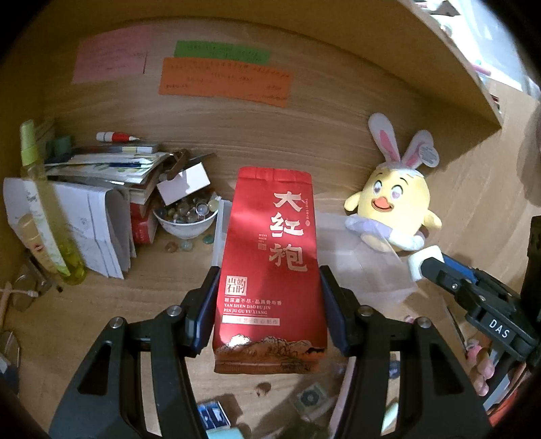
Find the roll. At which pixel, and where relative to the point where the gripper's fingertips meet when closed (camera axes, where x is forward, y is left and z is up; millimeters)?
(416, 265), offset (20, -133, -8)

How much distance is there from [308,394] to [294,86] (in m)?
0.417

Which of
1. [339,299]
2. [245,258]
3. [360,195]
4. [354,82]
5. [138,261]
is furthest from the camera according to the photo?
[360,195]

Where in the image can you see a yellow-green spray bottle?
[37,189]

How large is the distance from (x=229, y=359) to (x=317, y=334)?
0.142 feet

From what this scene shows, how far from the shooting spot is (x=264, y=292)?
0.096 m

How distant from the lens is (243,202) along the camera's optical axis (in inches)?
5.19

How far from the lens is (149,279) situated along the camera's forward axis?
0.780 ft

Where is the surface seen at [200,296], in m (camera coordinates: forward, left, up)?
(0.087, 0.032, -0.036)

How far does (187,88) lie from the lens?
0.252 meters

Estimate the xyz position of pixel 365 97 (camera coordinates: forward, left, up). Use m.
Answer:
(0.319, -0.182, 0.232)

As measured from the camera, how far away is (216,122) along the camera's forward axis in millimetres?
298

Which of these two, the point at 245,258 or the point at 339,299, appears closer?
the point at 339,299

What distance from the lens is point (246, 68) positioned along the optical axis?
0.841 ft

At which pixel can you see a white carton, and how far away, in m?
(184, 184), 0.268 m

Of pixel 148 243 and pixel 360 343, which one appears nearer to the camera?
pixel 360 343

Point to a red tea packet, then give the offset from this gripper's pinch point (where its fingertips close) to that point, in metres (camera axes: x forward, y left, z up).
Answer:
(270,257), offset (-0.020, -0.001, 0.014)

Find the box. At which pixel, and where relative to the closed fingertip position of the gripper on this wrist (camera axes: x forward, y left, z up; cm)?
[358, 257], offset (22.3, -16.3, -3.7)

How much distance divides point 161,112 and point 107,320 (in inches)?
11.97

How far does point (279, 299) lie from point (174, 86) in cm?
32.0

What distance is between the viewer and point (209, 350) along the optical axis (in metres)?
0.184

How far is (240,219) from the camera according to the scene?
124 mm
